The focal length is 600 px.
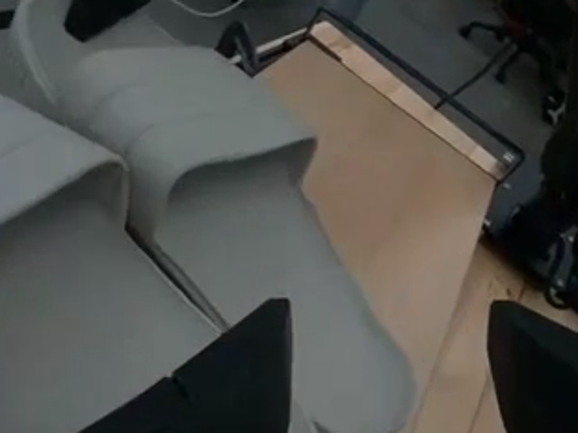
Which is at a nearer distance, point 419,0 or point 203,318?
point 203,318

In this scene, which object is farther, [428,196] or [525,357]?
[428,196]

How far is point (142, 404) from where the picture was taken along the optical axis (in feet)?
0.226

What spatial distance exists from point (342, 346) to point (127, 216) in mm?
111

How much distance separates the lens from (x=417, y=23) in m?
3.335

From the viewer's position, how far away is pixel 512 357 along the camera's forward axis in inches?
3.58

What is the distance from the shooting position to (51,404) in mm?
196

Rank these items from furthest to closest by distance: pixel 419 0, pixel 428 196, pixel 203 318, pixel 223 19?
pixel 419 0 > pixel 223 19 > pixel 428 196 > pixel 203 318

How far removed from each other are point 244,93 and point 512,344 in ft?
0.815

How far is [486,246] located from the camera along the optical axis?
69.3cm

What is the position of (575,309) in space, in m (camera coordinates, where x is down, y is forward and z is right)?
(0.110, 0.685, 0.339)

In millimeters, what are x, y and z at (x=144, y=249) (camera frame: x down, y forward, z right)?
(14, 260, -61)

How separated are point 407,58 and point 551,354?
306.7 centimetres

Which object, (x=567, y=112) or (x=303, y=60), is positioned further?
(x=567, y=112)

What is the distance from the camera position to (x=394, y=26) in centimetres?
316.6

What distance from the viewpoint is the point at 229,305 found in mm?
268

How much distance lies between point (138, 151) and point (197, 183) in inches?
1.73

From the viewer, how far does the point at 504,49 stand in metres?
3.571

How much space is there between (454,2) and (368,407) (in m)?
3.942

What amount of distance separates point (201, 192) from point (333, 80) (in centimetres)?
22.4

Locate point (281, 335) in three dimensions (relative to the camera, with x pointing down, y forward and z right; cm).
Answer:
(1.8, 9.1, -0.1)

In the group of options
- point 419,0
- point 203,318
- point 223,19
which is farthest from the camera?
point 419,0

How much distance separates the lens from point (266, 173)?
316 millimetres
